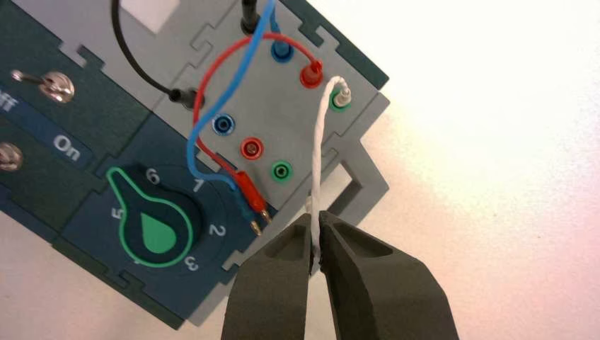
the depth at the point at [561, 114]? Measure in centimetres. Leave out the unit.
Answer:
28.5
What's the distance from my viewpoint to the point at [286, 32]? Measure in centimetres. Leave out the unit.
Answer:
17.8
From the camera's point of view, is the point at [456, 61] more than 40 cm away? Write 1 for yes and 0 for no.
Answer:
0
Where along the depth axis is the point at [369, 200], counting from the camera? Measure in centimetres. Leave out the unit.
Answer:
19.7
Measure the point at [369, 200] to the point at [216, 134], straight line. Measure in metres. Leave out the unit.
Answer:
0.107
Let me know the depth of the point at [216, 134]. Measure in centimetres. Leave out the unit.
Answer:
18.5
